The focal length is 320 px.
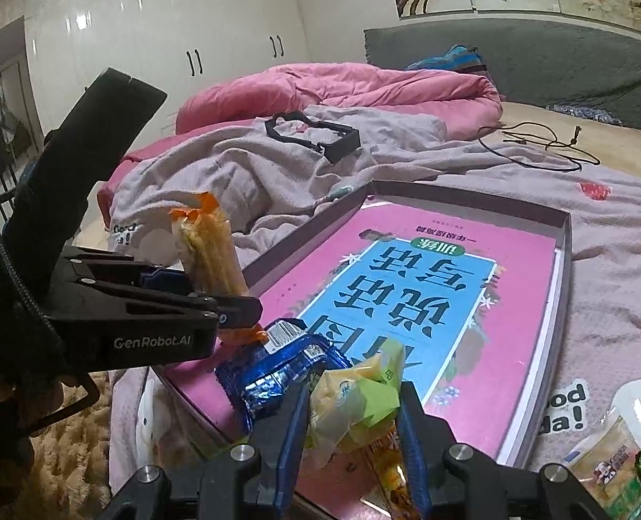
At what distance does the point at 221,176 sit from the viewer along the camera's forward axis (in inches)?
15.62

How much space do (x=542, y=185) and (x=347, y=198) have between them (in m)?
0.28

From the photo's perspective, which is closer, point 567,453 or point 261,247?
point 567,453

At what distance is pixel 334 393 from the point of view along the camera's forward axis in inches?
4.17

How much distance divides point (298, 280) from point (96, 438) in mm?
228

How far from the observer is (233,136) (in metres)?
0.45

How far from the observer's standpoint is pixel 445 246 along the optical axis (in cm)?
26.9

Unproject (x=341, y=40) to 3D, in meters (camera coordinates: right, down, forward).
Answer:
(0.121, -1.972, 2.364)

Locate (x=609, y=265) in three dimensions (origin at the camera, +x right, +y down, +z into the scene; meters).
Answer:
(0.253, -0.007, 0.198)

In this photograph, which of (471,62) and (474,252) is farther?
(471,62)

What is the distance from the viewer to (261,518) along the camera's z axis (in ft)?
0.18

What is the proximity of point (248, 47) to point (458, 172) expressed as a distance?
2644mm

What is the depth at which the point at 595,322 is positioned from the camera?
0.16 m

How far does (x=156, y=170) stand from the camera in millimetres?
381

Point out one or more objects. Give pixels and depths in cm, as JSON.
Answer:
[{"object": "orange-yellow bar", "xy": [393, 482], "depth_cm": 10.4}]

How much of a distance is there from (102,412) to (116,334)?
0.678ft

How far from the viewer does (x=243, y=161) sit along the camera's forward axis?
41.6cm

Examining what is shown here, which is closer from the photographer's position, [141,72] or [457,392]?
[457,392]
